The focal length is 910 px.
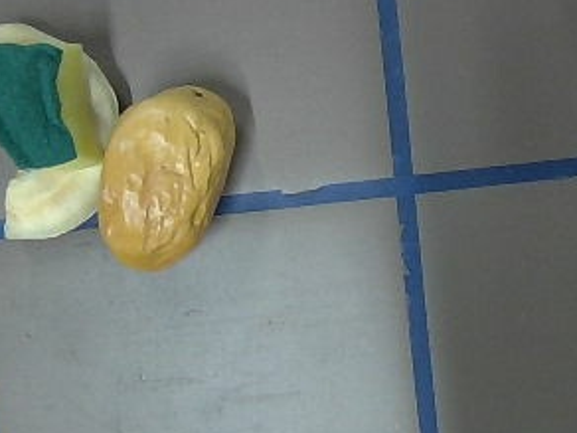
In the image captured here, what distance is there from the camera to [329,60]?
0.460 meters

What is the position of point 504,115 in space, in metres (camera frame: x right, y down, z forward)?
(0.108, -0.050, 0.453)

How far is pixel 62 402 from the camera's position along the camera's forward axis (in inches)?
19.15

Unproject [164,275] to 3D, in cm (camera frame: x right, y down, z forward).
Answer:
(-6.3, 3.1, 47.7)

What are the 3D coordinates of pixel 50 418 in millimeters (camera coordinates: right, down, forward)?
(-125, 106, 488)

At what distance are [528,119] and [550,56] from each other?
3.2 centimetres

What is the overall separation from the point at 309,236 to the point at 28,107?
5.73 inches

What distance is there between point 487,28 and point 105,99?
0.188 m

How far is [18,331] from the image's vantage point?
1.596ft

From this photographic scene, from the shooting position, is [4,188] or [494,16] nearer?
[494,16]

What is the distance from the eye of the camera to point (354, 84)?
0.460m

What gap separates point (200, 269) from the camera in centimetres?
47.5

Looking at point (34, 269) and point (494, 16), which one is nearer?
point (494, 16)

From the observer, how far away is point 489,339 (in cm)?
46.1

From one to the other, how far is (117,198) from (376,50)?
146 mm

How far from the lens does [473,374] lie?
463 mm

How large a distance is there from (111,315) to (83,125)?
0.105 metres

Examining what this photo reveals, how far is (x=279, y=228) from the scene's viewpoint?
469 mm

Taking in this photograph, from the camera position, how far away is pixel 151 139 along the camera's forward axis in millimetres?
419

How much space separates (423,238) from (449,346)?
58mm
